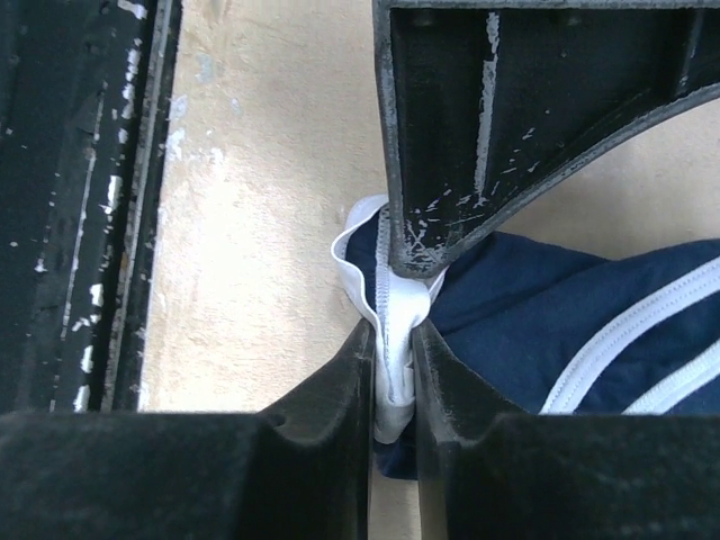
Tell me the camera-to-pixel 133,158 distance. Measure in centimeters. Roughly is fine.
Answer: 18
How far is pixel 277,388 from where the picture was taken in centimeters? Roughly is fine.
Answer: 16
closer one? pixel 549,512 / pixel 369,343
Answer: pixel 549,512
